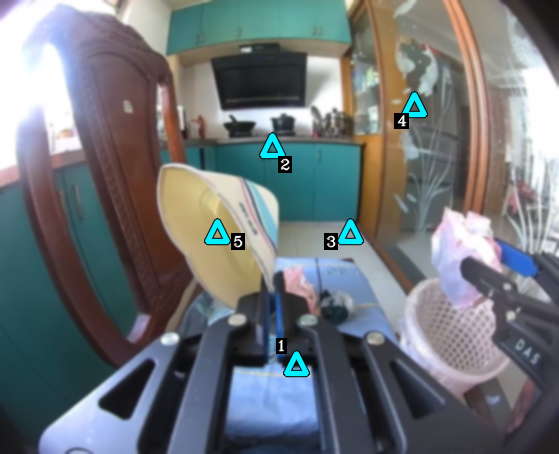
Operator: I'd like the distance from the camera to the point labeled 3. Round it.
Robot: About 6 feet.
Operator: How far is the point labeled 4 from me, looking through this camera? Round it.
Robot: About 3 feet.
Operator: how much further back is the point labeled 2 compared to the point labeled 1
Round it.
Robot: About 6 feet.
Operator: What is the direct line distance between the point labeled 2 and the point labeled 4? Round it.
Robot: About 4 feet.
